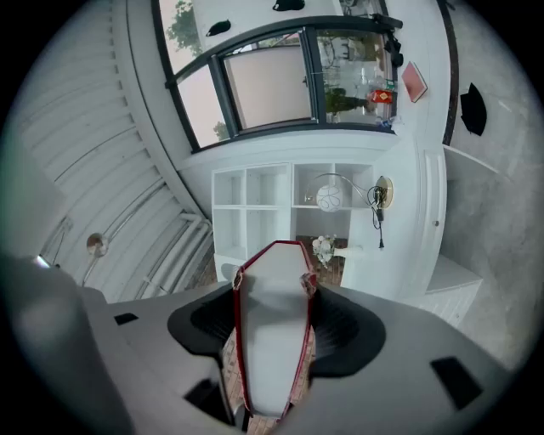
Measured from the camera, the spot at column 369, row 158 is 81.5 cm away.
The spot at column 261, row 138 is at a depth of 100.3 cm.
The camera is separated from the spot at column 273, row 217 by 116.3 cm.
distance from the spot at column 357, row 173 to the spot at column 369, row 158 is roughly 17.0 cm
